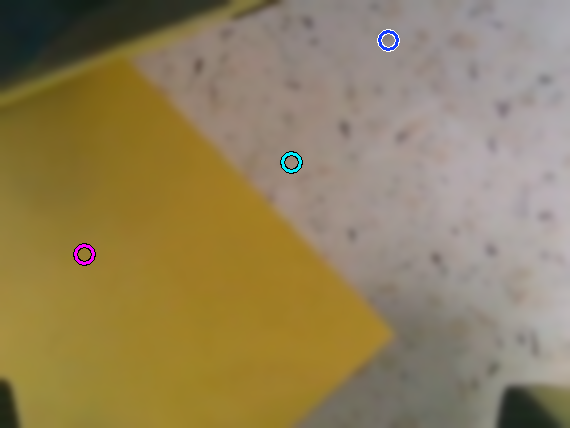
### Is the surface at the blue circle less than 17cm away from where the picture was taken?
Yes.

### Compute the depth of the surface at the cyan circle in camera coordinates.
Roughly 12.4cm.

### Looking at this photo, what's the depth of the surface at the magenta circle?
Roughly 12.5cm.

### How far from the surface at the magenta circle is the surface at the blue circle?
Roughly 6.1cm.

